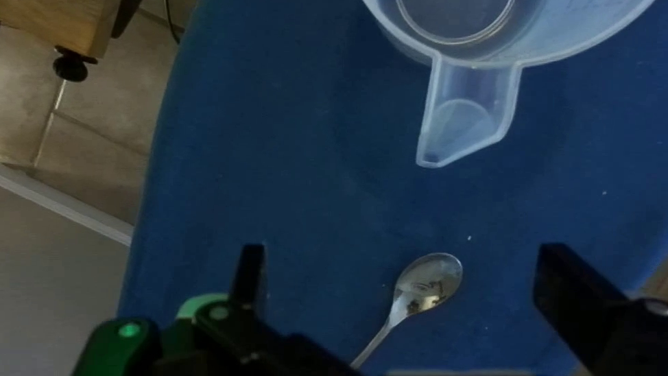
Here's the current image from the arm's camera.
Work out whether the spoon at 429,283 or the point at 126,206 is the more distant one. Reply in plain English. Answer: In terms of distance to the camera, between the spoon at 429,283 and the point at 126,206 the larger belongs to the point at 126,206.
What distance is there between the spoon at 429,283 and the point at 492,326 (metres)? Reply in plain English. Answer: The real-world distance between the spoon at 429,283 and the point at 492,326 is approximately 0.064 meters.
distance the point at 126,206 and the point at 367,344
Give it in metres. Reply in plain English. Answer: Straight-line distance, the point at 126,206 to the point at 367,344: 1.077 meters.
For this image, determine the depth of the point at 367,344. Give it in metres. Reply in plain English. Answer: The camera sees the point at 367,344 at a depth of 0.356 meters.
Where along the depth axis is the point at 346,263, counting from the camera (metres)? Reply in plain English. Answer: The depth of the point at 346,263 is 0.345 meters.
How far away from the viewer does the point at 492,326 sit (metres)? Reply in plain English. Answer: The distance between the camera and the point at 492,326 comes out to 0.351 meters.
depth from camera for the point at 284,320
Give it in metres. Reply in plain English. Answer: The distance between the lens and the point at 284,320 is 0.353 meters.
